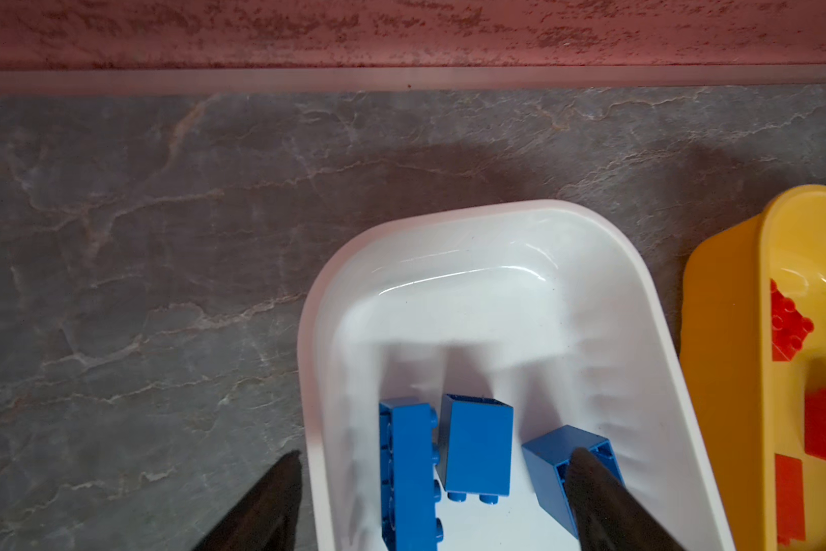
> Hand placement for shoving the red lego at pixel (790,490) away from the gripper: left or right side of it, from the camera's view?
left
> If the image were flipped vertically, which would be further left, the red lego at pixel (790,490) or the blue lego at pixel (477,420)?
the blue lego
